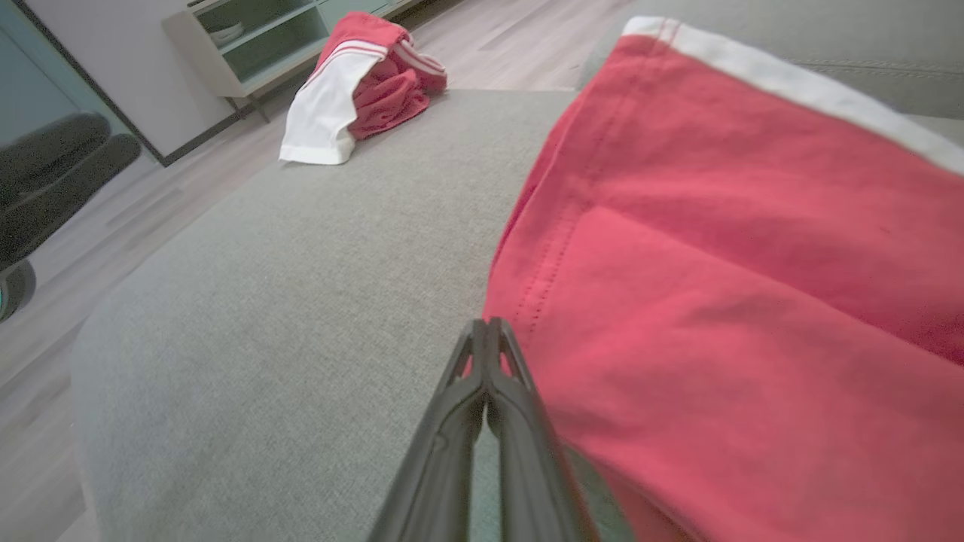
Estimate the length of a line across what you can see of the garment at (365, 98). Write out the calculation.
Actual size ≈ 15.8 cm
Edges: (329, 163), (405, 30)
Size in pixels = √((405 − 329)² + (163 − 30)²) = 153 px
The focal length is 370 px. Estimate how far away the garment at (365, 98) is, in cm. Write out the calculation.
Depth = focal length × actual size / size in pixels = 370 × 15.8 / 153 = 38.2 cm
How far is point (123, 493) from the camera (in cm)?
19.8
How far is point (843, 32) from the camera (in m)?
0.322
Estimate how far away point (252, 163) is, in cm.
149.7
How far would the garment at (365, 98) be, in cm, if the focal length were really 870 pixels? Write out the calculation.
Depth = focal length × actual size / size in pixels = 870 × 15.8 / 153 = 89.8 cm
